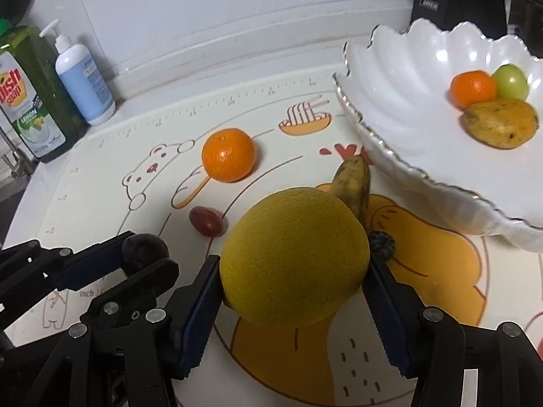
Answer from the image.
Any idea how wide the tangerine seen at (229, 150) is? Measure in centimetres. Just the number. 4.5
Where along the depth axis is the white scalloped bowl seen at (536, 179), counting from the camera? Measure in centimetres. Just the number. 17.7
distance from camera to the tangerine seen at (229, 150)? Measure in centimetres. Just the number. 21.7
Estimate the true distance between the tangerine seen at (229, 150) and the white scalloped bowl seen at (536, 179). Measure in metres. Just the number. 0.261
